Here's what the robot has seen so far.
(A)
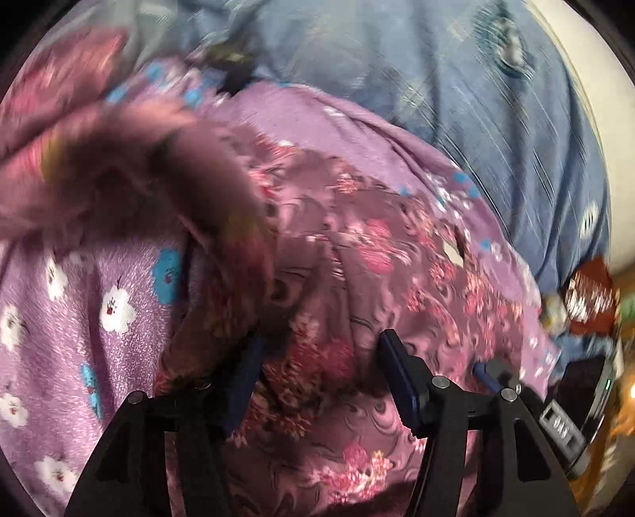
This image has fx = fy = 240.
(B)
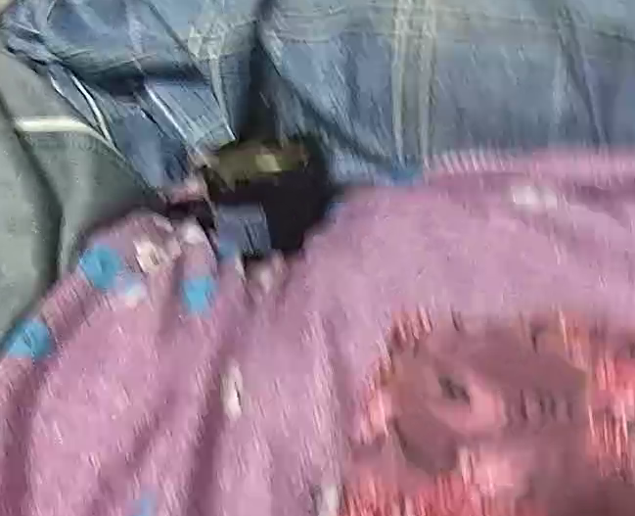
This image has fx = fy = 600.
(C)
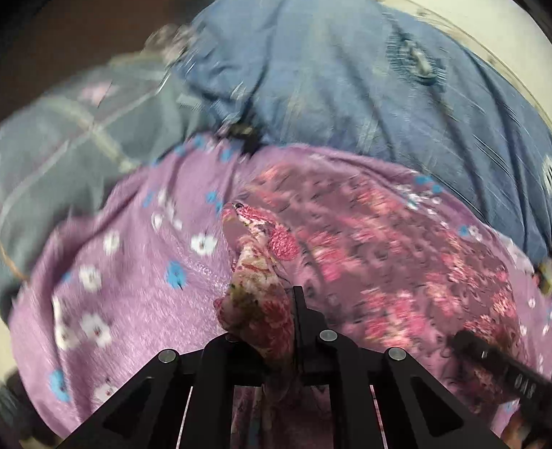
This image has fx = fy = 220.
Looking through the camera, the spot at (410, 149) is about 372 mm away.
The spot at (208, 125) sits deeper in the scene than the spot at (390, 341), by 244 mm.
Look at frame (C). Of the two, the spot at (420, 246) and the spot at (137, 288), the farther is the spot at (420, 246).
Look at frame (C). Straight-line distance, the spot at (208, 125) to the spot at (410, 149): 397 mm.
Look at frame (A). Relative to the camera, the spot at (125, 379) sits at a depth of 108 mm.
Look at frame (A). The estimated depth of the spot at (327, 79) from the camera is 264 mm.
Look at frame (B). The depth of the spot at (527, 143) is 327 mm.
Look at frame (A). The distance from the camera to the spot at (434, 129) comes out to 305 mm.
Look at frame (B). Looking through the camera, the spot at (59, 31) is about 373 mm away.
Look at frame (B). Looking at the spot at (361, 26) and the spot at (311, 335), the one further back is the spot at (361, 26).
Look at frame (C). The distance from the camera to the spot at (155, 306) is 162 mm.
